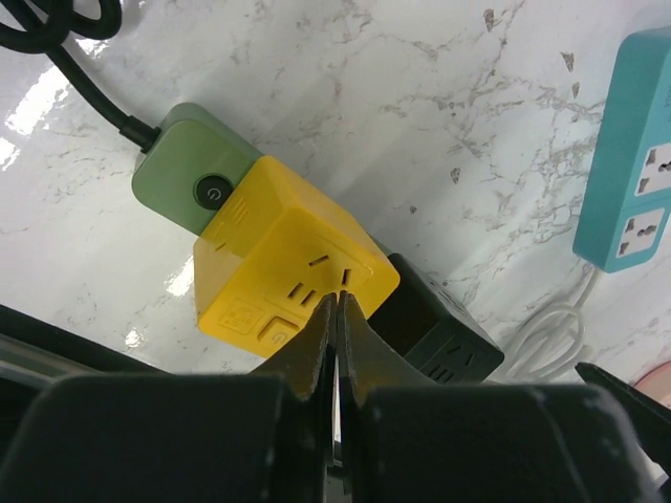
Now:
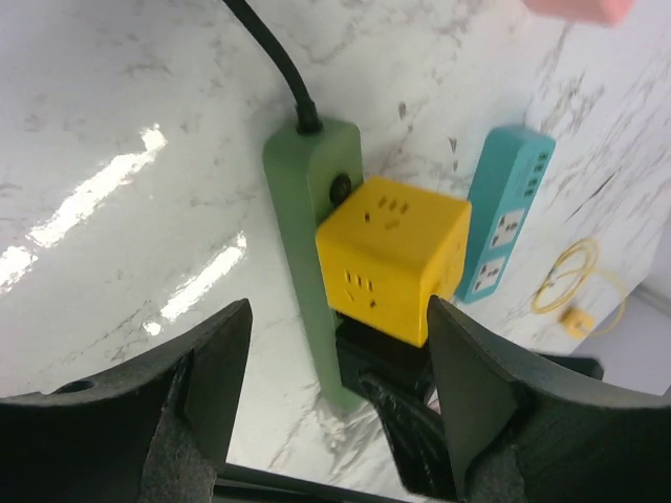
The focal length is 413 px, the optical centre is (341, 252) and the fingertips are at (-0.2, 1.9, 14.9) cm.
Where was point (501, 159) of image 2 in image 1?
[640, 76]
